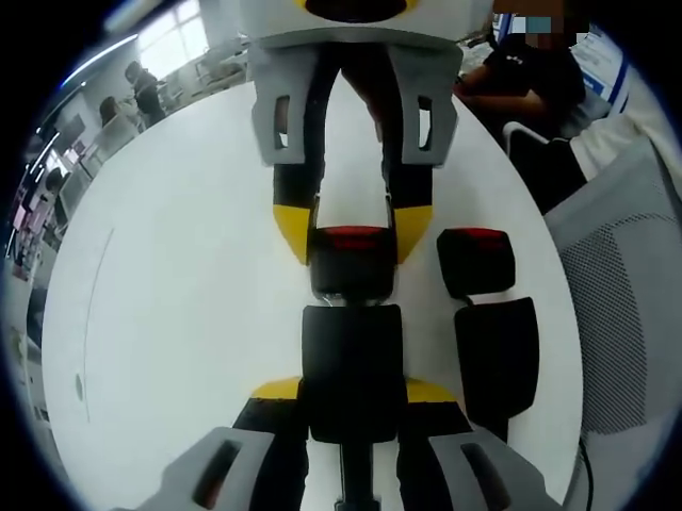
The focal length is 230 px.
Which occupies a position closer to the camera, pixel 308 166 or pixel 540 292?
pixel 308 166

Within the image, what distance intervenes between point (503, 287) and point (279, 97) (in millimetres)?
165

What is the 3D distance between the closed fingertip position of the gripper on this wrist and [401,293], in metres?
0.060

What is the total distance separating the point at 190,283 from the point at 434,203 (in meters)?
0.209

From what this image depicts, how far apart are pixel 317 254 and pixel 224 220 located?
0.335 ft

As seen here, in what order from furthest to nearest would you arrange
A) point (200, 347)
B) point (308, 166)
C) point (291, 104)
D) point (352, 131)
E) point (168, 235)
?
point (352, 131)
point (168, 235)
point (200, 347)
point (308, 166)
point (291, 104)

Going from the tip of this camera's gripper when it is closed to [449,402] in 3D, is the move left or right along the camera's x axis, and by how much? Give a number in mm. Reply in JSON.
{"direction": "right", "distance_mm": 36}

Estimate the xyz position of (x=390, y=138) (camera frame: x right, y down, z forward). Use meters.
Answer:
(0.020, -0.064, 0.095)

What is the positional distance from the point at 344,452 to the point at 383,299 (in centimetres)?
9.0

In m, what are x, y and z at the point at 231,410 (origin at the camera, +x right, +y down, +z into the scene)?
(-0.076, 0.091, 0.111)

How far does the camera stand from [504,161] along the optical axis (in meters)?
0.207

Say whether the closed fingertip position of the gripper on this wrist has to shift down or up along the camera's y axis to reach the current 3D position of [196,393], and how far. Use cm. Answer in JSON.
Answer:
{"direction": "down", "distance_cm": 2.8}

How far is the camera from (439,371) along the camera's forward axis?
0.123m

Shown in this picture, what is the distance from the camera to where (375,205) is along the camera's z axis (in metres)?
0.171

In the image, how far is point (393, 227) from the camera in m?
0.122

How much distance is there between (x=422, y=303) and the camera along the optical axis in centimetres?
14.0

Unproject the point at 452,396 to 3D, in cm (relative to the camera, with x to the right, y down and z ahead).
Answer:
(4.3, 5.3, 7.7)

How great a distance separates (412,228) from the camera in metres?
0.120

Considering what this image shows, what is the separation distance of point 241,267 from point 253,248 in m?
0.017

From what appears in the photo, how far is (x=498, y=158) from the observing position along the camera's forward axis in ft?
0.685

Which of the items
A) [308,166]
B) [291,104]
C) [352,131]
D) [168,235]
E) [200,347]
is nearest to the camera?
[291,104]

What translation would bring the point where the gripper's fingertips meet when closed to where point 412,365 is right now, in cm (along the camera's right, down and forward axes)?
(3.5, 0.0, 0.9)

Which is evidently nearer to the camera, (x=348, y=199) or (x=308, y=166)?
(x=308, y=166)

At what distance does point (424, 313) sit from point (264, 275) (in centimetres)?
11.0

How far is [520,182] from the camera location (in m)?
0.194

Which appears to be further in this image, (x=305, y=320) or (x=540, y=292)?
(x=540, y=292)

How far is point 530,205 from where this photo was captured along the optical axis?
0.179 m
